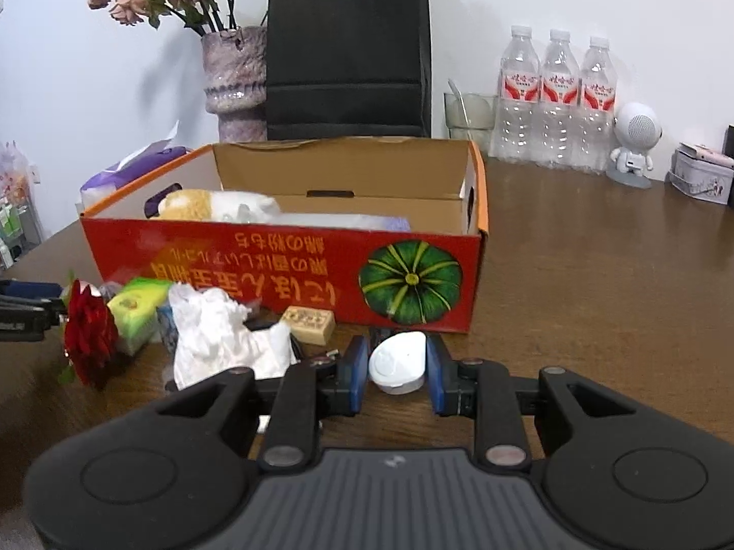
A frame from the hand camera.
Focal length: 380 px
With the plush toy as the goal, is the required motion of the black paper bag at (349, 51) to the left or to the right in the image? Answer in JSON.
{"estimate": "left"}
If the robot picked up the red cardboard box at (292, 259) and carried it to the black paper bag at (349, 51), would that object end up farther from the camera or closer to it than where it started? Answer in JSON.
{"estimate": "farther"}
State whether the white figurine lies to the right or left of the plush toy as seen in the image. Answer in JSON.
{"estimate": "right"}
